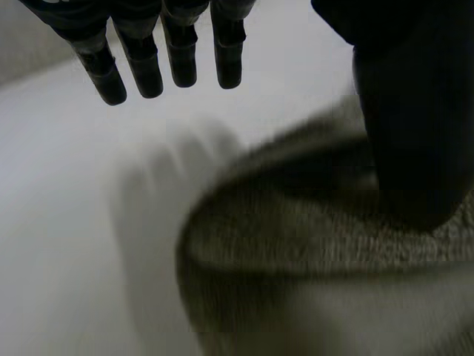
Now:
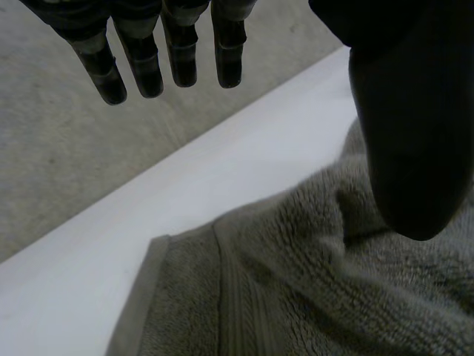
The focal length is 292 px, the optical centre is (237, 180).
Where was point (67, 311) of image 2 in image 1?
[87, 113]
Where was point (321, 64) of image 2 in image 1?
out of view
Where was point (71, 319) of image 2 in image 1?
[90, 119]
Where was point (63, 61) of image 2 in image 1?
out of view
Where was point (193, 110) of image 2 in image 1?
out of view
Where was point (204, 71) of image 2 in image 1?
out of view
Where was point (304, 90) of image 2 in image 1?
out of view
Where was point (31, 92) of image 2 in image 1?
out of view
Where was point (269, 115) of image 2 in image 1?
out of view
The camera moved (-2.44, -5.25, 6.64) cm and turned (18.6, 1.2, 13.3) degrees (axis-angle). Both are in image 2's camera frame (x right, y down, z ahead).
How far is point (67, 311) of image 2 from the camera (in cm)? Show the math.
Same point in image 1: (87, 113)
Lens distortion: small
Corrected for the turn = (87, 113) rotated by (-18.6, -1.2, -13.3) degrees = (79, 245)
Parallax in y = 245 - 311 = -66 px
Pixels from centre = 245 - 180 = 65 px
Depth = (focal length * move down - pixels from centre * move ahead) / parallax = (292 * (-5.25) - 65 * 6.64) / (-66) = (-1533 - 431.6) / (-66) = -1964.6 / (-66) = 29.8 cm
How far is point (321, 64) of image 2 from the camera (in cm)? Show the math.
Same point in image 1: out of view, so can't triangulate
Depth by eye ~ 76.6 cm
